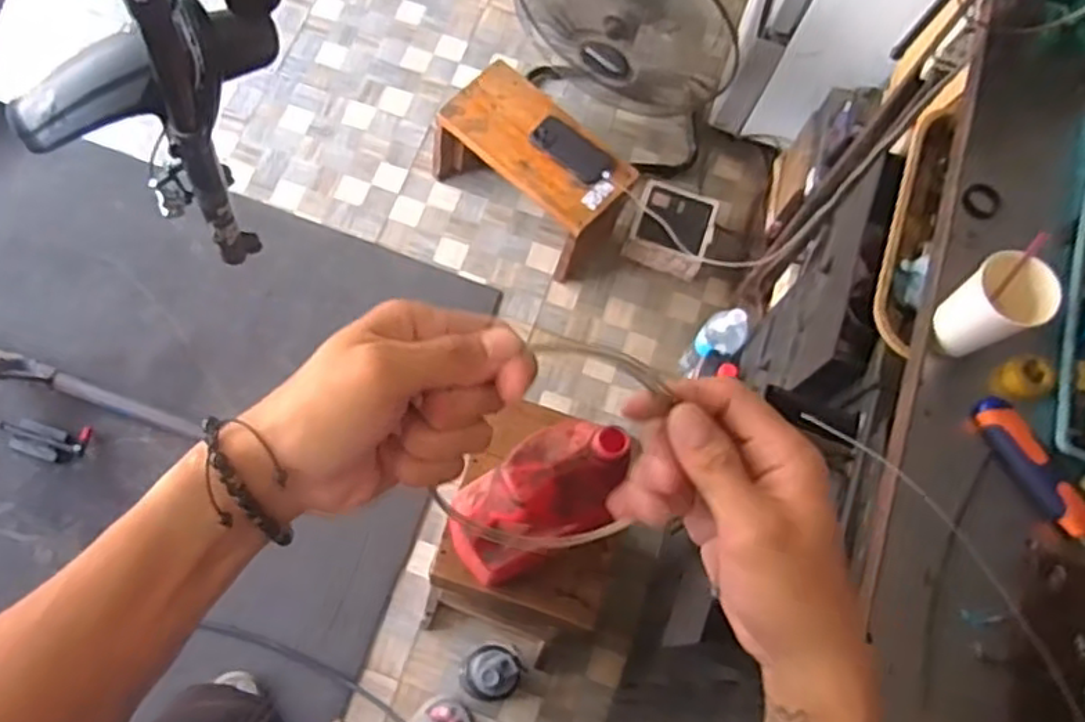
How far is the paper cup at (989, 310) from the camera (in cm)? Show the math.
Endpoints: (931, 330), (1059, 280)
Physical span ≈ 12.4 cm
Span in the image = √((1059 − 931)² + (330 − 280)²) = 137 px
Focal length ≈ 780 px
Distance from the camera = focal length × physical span / span in the image = 780 × 12.4 / 137 = 70.6 cm
